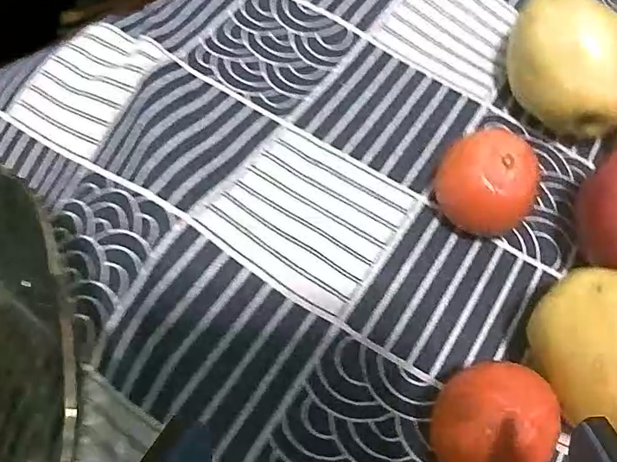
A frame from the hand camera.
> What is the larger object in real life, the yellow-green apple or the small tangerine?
the yellow-green apple
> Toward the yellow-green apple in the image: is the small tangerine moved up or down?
up
